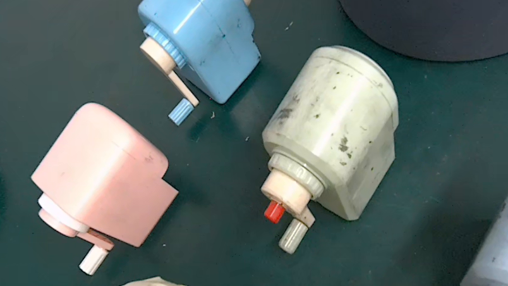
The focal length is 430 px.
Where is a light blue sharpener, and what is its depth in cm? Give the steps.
Pixel: (196, 16)
Edges: (145, 54), (249, 10)
Span in pixels = √((249 - 145)² + (54 - 10)²) = 113 px
Actual span ≈ 7.7 cm
Depth = focal length · actual span / span in pixels = 430 · 7.7 / 113 = 29.3 cm
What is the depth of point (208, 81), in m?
0.309
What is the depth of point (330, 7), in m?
0.337
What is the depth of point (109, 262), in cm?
32.4
